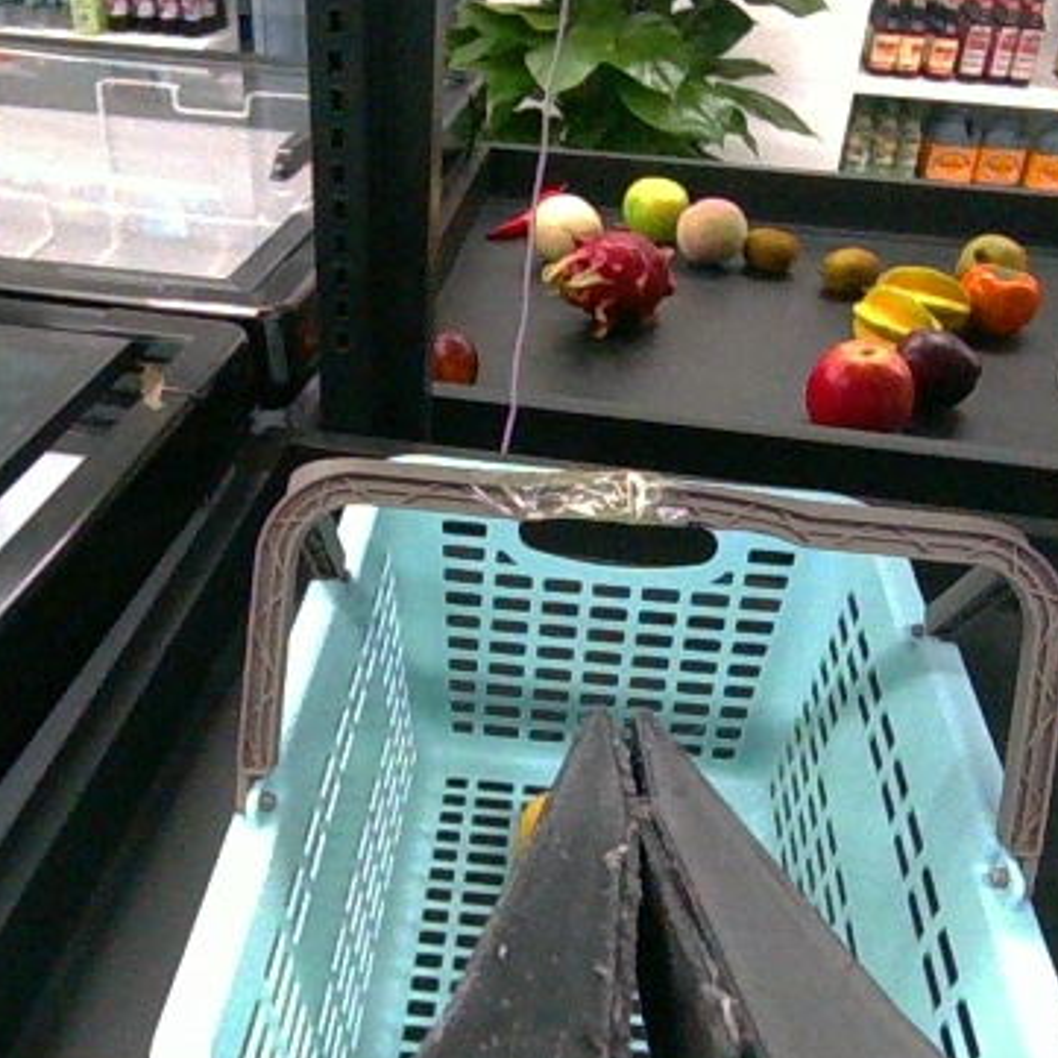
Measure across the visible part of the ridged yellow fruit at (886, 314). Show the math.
Real size ≈ 8.6 cm
Edge pixels: (858, 308), (937, 327)
Apparent size = √((937 - 858)² + (327 - 308)²) = 81 px
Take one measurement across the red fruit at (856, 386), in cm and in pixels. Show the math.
Real size ≈ 9.5 cm
Edge pixels: (807, 386), (912, 386)
Apparent size = 912 - 807 = 105 px
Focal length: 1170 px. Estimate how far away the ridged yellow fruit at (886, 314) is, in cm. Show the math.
Distance = focal length × real size / apparent size = 1170 × 8.6 / 81 = 124.2 cm
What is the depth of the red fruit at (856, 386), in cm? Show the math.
Distance = focal length × real size / apparent size = 1170 × 9.5 / 105 = 105.9 cm
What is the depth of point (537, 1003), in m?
0.07
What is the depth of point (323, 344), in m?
0.91
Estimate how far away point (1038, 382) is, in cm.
123.0
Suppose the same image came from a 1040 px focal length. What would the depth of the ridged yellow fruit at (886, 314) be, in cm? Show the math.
Distance = focal length × real size / apparent size = 1040 × 8.6 / 81 = 110.4 cm
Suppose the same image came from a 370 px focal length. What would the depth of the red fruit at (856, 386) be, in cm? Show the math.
Distance = focal length × real size / apparent size = 370 × 9.5 / 105 = 33.5 cm
